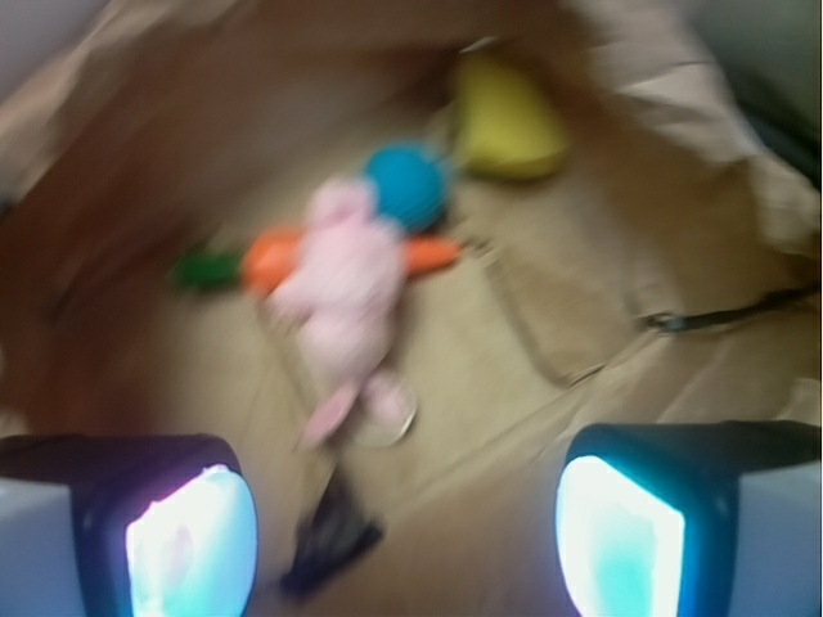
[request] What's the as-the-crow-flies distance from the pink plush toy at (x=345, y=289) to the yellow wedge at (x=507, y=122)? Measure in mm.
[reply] 103
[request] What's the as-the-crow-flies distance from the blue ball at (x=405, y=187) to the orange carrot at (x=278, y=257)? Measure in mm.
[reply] 62
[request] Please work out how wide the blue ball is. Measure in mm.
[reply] 33
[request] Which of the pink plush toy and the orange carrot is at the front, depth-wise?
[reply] pink plush toy
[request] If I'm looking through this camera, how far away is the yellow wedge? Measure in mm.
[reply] 181
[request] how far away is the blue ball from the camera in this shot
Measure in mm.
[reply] 177
